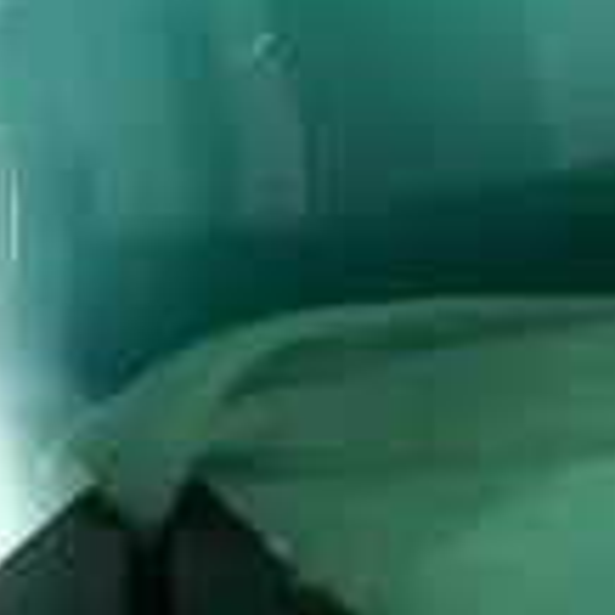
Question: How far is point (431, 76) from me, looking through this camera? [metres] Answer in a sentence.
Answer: Point (431, 76) lies at roughly 0.365 meters from the camera.

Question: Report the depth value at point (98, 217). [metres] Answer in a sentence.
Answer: From the viewpoint of this photo, point (98, 217) is 0.354 meters away.

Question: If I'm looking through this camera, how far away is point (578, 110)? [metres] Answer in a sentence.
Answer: Point (578, 110) is at a depth of 0.372 meters.

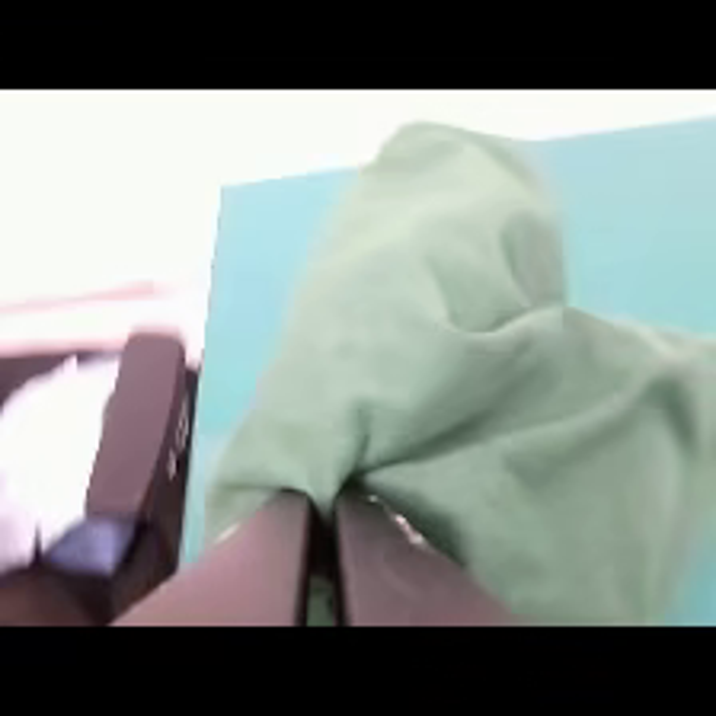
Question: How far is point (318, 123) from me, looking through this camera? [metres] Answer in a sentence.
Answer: Point (318, 123) lies at roughly 0.934 meters from the camera.

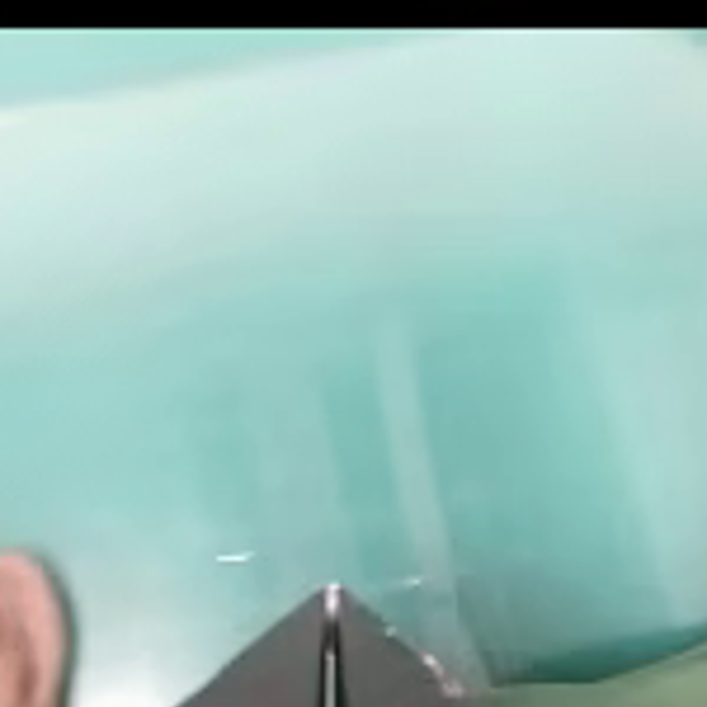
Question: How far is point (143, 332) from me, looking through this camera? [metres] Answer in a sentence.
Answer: Point (143, 332) lies at roughly 0.517 meters from the camera.

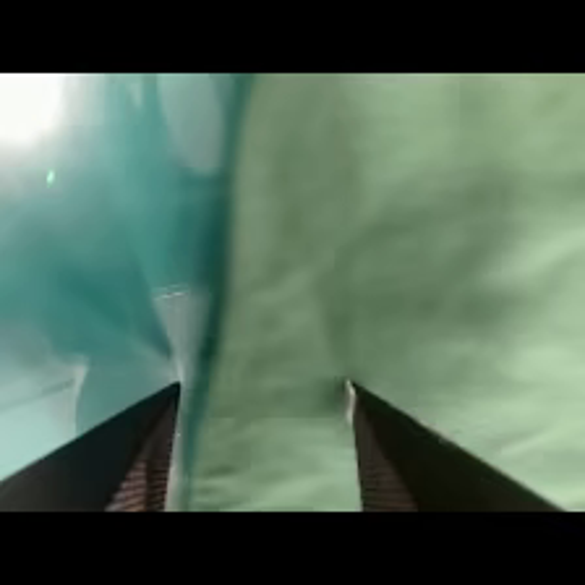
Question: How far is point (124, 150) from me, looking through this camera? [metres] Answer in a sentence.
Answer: Point (124, 150) lies at roughly 0.126 meters from the camera.

